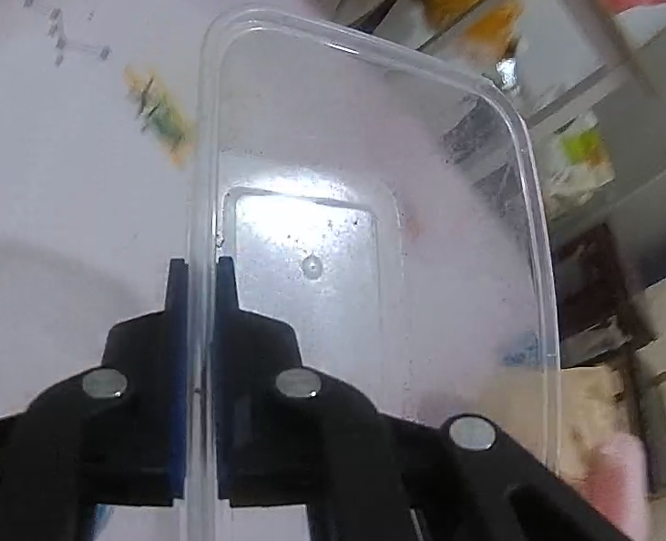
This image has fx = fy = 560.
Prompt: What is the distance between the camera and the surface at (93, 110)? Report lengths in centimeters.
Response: 24.3 cm

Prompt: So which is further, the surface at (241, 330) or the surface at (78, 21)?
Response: the surface at (78, 21)

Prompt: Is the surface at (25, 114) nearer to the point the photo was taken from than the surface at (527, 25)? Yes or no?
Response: yes

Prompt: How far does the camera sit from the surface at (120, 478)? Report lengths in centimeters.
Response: 7.0 cm

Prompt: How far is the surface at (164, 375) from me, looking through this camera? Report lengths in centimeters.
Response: 8.7 cm

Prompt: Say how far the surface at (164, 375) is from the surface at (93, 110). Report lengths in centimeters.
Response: 20.2 cm

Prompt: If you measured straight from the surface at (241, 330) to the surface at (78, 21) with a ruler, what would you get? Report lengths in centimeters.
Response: 24.3 cm

